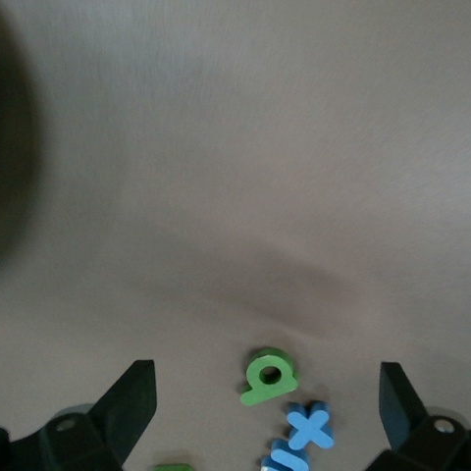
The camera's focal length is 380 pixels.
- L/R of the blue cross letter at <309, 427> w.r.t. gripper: right
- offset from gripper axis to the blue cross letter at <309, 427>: 2 cm to the right and 4 cm down
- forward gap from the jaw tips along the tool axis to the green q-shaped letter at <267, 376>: 4 cm
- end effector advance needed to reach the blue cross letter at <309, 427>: 3 cm
